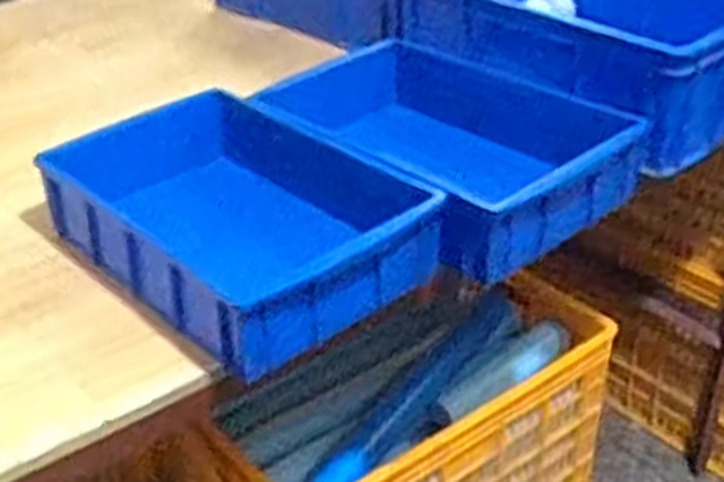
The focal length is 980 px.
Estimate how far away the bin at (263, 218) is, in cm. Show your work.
Edge pixels: (46, 149), (383, 309)
Physical size ~ 40.6 cm
Size in pixels = sqrt((383 - 46)**2 + (309 - 149)**2) = 373 px
Depth = focal length * physical size / size in pixels = 980 * 40.6 / 373 = 106.7 cm
